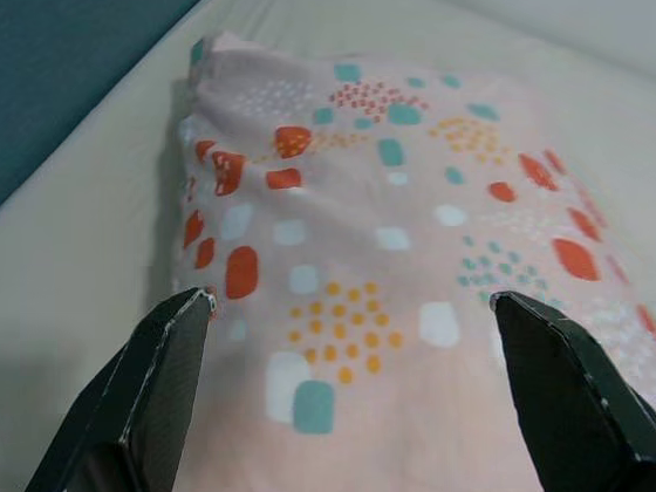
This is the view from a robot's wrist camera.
Estimate how far the spot at x=416, y=79 lies from the patterned fabric at x=391, y=258 in the physical scene.
Answer:
6.8 in
Find the distance between the patterned fabric at x=391, y=258 and the camera.
Answer:
9.9 in
Depth of the spot at x=221, y=469 from the viewer?
Answer:
8.7 in
Now determine: the spot at x=569, y=327 or the spot at x=391, y=455, which is farther from the camera?
Answer:
the spot at x=391, y=455
